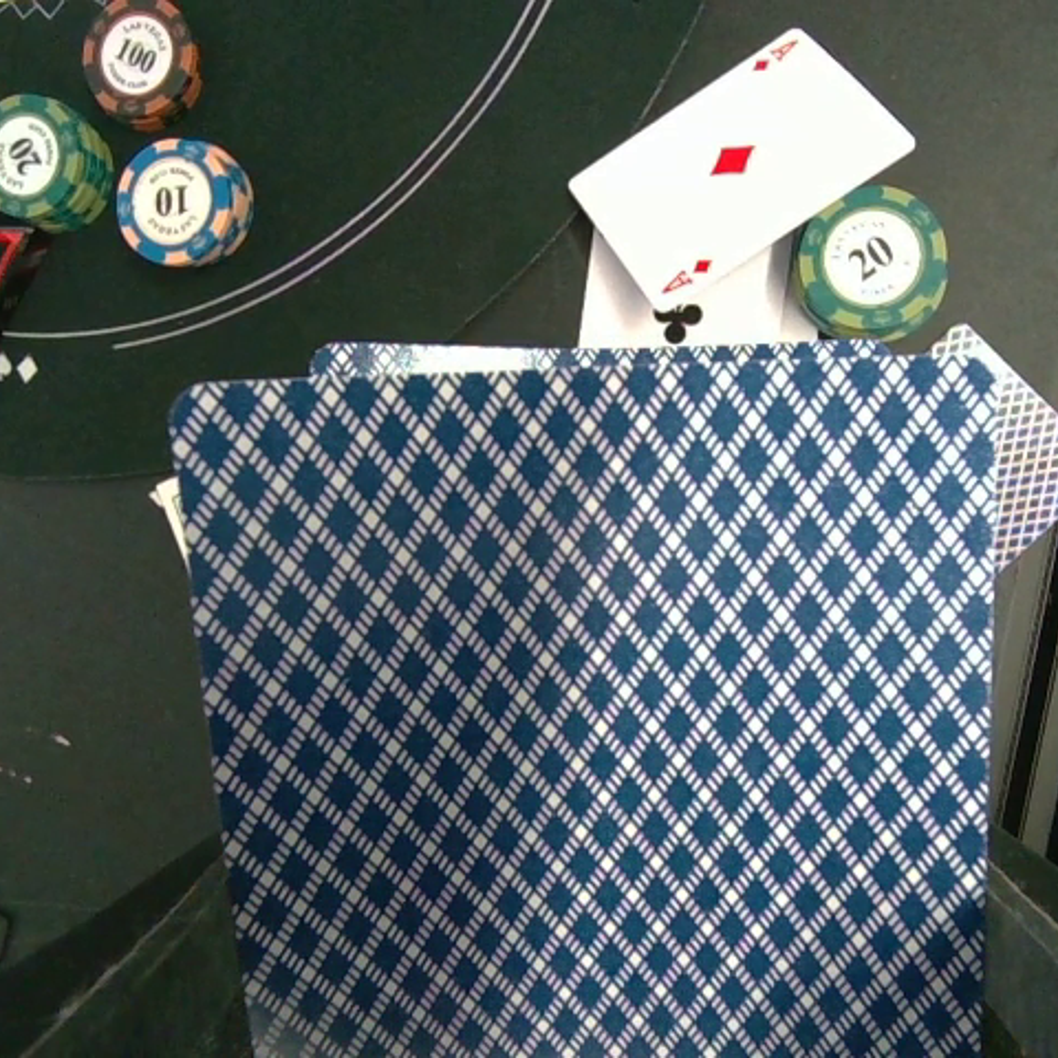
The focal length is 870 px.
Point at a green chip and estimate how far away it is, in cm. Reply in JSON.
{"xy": [873, 254], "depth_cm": 23.8}
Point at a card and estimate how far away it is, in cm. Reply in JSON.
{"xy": [785, 133], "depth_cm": 25.0}
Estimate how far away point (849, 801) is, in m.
0.070
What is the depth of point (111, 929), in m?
0.060
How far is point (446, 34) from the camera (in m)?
0.277
